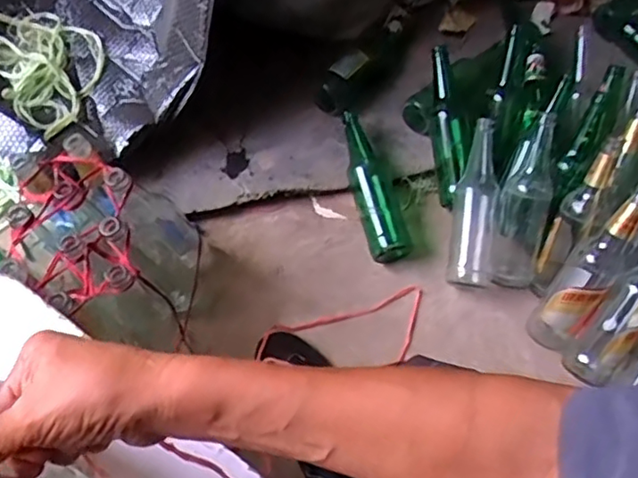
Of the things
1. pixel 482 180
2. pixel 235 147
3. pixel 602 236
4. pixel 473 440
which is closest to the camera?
pixel 473 440

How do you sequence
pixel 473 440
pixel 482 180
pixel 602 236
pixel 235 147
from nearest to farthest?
1. pixel 473 440
2. pixel 602 236
3. pixel 482 180
4. pixel 235 147

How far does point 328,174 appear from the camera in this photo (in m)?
1.012

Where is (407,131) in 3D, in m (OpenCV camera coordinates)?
(0.155, -0.188, 1.073)

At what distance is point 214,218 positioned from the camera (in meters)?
0.984

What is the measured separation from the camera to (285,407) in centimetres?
33.8

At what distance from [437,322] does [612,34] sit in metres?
0.741

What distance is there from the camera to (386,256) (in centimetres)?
94.4

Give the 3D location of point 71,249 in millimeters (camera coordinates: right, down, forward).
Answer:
(-273, 12, 683)

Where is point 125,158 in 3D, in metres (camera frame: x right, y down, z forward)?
(-0.300, -0.125, 0.958)

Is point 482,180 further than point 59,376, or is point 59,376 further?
point 482,180

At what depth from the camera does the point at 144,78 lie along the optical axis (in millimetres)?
990

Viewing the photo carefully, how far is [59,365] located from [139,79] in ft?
2.407

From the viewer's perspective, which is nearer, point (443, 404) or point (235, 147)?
point (443, 404)

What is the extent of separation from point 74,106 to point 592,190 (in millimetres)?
790

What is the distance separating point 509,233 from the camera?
0.922 m

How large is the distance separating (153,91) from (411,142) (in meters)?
0.432

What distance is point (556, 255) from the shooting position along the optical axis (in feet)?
3.010

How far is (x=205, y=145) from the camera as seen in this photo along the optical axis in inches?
40.78

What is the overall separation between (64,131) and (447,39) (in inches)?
28.75

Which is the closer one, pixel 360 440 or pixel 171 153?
pixel 360 440

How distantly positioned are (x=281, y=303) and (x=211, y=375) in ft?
1.947

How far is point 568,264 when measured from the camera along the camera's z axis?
0.881 metres
